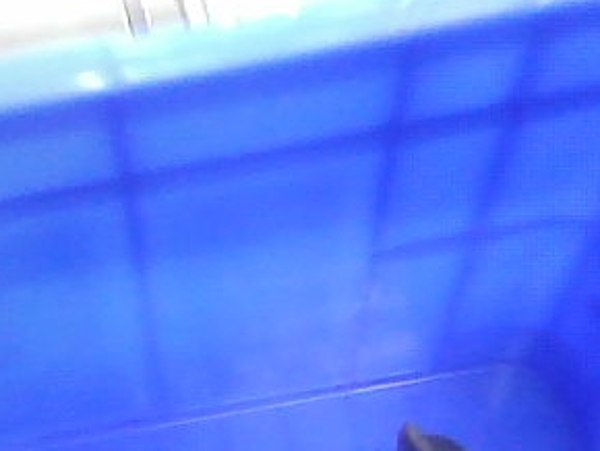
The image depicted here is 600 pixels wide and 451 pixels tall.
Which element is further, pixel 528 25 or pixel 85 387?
pixel 85 387

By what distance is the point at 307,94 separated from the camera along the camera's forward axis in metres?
0.234

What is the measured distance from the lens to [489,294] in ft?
1.051

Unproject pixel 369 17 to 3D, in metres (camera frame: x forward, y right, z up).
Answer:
(0.231, 0.015, 0.046)

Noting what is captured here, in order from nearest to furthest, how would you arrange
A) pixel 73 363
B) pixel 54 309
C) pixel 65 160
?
pixel 65 160 < pixel 54 309 < pixel 73 363

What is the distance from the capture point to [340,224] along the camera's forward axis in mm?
275

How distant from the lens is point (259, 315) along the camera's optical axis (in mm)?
299

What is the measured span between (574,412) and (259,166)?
5.74 inches

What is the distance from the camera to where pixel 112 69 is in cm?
22.0

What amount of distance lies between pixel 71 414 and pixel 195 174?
4.47 inches

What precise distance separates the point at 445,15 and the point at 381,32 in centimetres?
1.5

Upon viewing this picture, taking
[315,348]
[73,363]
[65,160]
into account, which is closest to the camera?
[65,160]

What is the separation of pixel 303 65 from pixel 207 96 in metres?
0.022

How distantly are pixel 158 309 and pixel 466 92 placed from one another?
4.07 inches

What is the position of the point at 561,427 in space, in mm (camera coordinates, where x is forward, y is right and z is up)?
(340, 83, -65)

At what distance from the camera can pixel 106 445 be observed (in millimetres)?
332

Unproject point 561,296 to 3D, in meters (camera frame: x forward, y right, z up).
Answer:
(0.317, 0.077, -0.022)

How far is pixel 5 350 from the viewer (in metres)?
0.282

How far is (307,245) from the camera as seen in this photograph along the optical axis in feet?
0.915

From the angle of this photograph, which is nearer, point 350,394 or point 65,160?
point 65,160

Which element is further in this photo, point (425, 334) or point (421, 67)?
point (425, 334)

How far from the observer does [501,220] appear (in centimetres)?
29.2

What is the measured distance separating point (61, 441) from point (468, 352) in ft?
0.454
